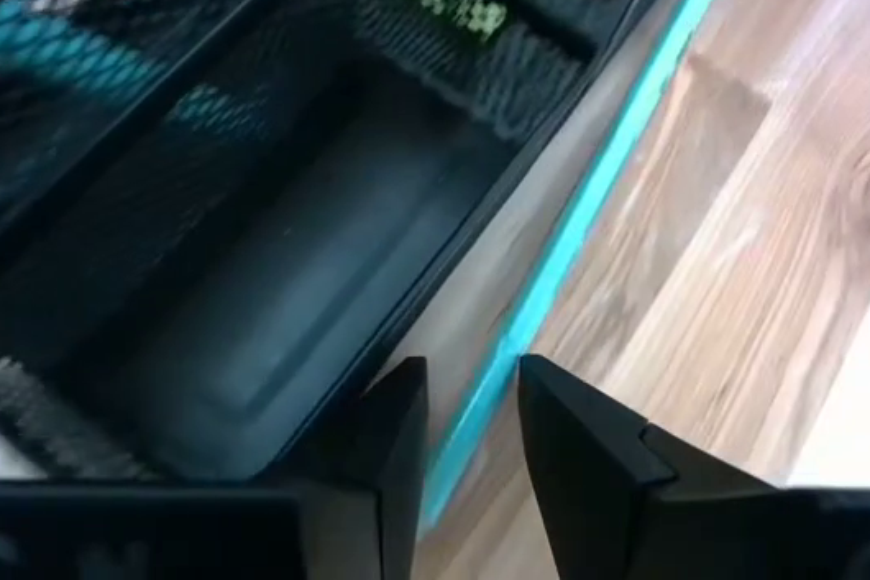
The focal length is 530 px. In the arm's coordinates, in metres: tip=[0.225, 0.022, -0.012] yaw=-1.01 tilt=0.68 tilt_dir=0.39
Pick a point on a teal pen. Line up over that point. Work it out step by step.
Teal pen: at (467, 457)
Where the gripper would land: (478, 382)
Error right in the image: about -0.002 m
Error up in the image: about -0.014 m
Image right, in the arm's axes = (cos(yaw), sin(yaw)) = (cos(-1.01), sin(-1.01)) = (0.532, -0.847)
Image up, in the arm's axes = (-sin(yaw), cos(yaw)) = (0.847, 0.532)
Move = error right * image right + error up * image up = -0.002 * (0.532, -0.847) + (-0.014) * (0.847, 0.532) = (-0.013, -0.006) m
Goal = tip + move = (0.225, 0.022) + (-0.013, -0.006) = (0.212, 0.016) m
Length of the move = sqrt((-0.013)^2 + (-0.006)^2) = 0.014 m
Lined up to begin with (within 0.02 m)? 0.014 < 0.02, so yes
